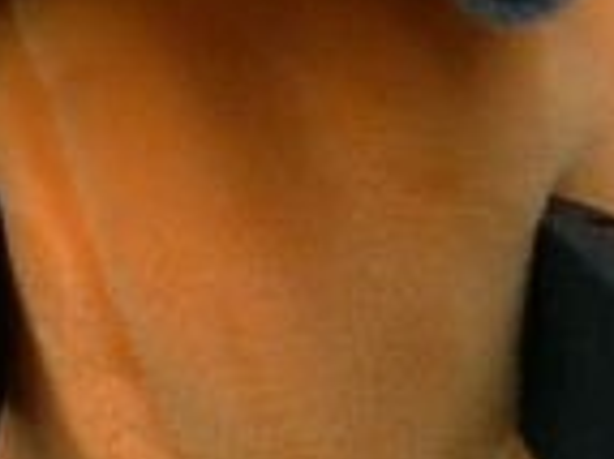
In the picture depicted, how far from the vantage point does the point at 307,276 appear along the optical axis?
0.083 metres

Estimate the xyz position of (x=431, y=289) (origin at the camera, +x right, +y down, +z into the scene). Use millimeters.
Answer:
(11, 5, 87)

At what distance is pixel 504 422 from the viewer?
0.096 meters

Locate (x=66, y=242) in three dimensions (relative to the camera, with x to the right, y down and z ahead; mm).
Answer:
(-22, 1, 82)

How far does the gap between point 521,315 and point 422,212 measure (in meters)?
0.017

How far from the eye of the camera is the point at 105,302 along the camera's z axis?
8.1cm

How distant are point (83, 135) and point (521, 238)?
42mm

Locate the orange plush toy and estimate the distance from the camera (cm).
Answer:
(264, 315), 8.1 cm

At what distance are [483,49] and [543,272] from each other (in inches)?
0.89

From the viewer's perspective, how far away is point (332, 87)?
83mm

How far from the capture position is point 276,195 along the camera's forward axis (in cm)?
8.2

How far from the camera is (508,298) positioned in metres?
0.092

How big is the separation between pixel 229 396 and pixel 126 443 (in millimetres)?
10

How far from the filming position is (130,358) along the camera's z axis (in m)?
0.081

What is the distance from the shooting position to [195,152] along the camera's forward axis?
81 mm

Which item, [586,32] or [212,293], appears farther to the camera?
[586,32]
